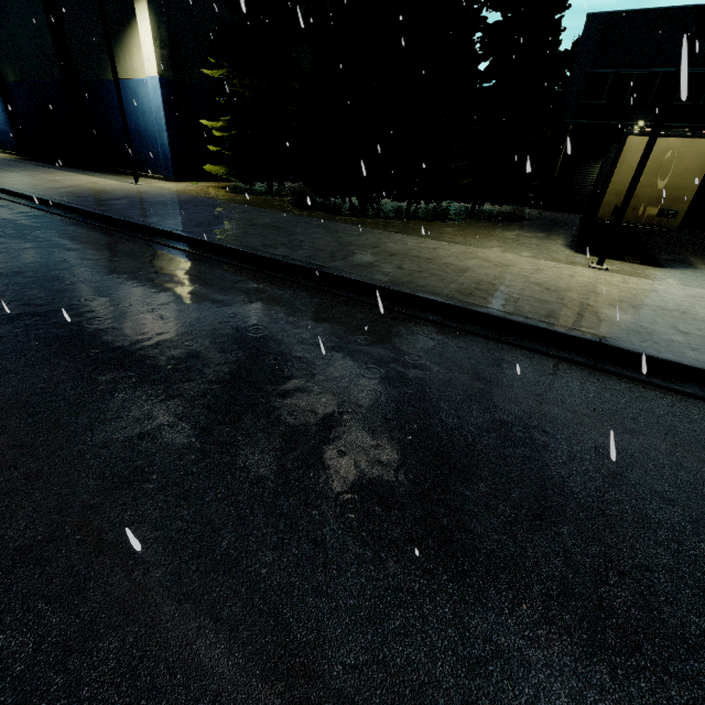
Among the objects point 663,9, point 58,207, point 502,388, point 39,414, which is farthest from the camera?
point 663,9

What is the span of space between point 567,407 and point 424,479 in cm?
233

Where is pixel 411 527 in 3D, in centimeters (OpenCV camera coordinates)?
(46, 136, 274)

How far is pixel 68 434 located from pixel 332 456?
2.48 meters

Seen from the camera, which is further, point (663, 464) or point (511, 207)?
point (511, 207)

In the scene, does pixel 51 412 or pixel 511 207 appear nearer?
pixel 51 412

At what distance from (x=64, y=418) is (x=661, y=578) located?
5.25 m

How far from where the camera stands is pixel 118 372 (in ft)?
13.8

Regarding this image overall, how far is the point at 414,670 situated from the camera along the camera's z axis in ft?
6.48

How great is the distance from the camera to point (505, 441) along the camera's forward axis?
3.68 meters

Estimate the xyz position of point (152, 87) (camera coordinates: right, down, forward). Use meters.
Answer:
(-11.15, -14.77, 19.66)

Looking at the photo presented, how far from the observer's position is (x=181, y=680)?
1864 mm

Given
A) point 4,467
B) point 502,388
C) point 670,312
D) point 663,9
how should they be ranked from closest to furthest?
point 4,467 < point 502,388 < point 670,312 < point 663,9

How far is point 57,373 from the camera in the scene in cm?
410

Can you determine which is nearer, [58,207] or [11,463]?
[11,463]

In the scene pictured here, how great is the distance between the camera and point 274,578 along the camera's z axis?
2336mm

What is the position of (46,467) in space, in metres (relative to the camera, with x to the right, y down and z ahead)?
(-2.57, 0.97, 2.96)

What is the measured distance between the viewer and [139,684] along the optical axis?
72.3 inches

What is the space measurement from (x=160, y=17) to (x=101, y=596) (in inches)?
1041

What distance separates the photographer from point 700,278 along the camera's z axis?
10227 mm

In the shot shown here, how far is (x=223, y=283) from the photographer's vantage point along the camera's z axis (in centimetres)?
714

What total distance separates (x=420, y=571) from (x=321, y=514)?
823mm

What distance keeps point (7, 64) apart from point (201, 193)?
965 inches
